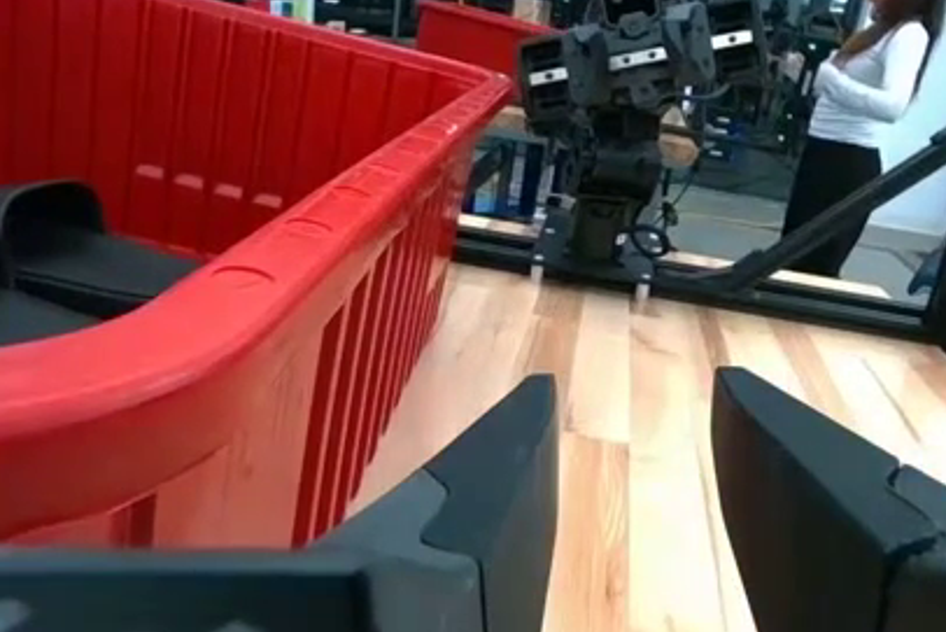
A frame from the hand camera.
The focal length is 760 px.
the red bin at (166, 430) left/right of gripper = Left
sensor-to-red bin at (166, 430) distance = 9.0 cm
